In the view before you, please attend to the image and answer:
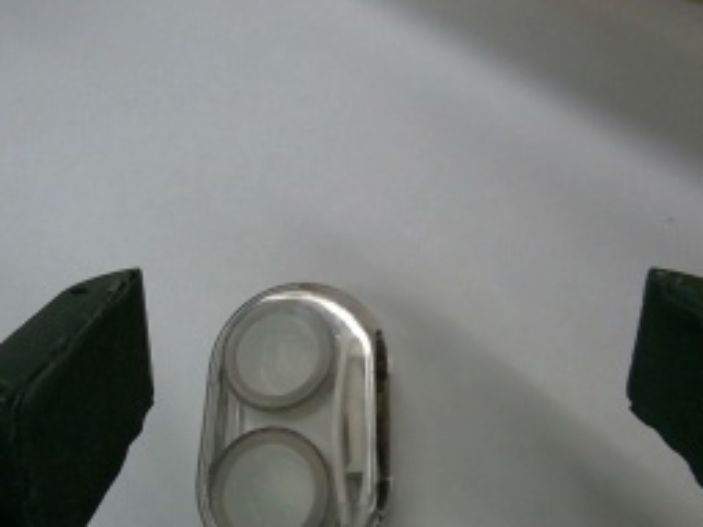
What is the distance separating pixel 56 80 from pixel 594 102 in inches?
6.85

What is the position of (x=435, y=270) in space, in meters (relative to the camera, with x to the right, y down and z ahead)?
(0.021, 0.002, 0.155)

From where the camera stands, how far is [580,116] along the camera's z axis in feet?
0.556

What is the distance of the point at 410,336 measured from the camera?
0.485ft

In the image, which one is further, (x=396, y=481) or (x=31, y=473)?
(x=396, y=481)

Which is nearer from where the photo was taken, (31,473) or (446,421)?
(31,473)

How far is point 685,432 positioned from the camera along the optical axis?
86 mm

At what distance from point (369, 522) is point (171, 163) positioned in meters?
0.117

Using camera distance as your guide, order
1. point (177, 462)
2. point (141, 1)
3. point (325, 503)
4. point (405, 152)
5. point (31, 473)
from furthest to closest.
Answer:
point (141, 1) → point (405, 152) → point (177, 462) → point (325, 503) → point (31, 473)

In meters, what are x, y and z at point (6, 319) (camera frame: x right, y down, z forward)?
(-0.096, 0.016, 0.164)

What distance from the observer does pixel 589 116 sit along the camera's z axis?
169 mm

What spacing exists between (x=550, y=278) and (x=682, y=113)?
64 mm

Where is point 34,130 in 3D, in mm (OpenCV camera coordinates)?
(-104, -44, 193)

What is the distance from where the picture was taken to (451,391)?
0.141 m

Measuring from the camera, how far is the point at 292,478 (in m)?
0.123

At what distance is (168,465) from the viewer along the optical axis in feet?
0.464

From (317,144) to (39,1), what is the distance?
13.2 centimetres

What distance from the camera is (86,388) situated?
7.4 cm

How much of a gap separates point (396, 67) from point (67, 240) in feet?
0.368

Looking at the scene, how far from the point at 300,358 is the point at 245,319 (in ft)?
0.052

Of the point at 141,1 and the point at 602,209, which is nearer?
the point at 602,209

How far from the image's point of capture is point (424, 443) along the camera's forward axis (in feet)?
0.450

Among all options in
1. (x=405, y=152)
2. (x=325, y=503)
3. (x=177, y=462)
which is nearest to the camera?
(x=325, y=503)
